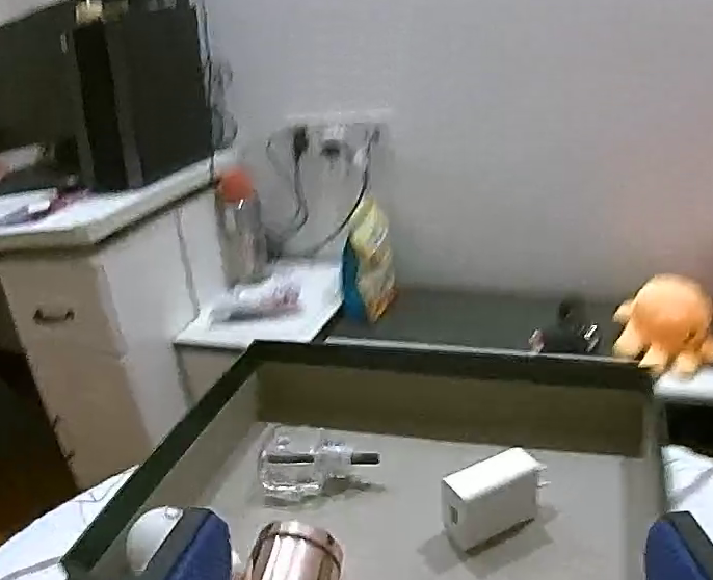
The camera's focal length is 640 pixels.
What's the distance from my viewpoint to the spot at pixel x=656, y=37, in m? about 1.092 meters
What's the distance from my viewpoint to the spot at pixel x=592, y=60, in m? about 1.156 meters
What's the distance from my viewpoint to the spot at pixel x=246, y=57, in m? about 1.412 meters
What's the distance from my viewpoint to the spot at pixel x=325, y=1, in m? about 1.297 meters
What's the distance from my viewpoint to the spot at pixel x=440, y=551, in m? about 0.326 meters
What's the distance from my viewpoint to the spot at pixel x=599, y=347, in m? about 1.109 meters
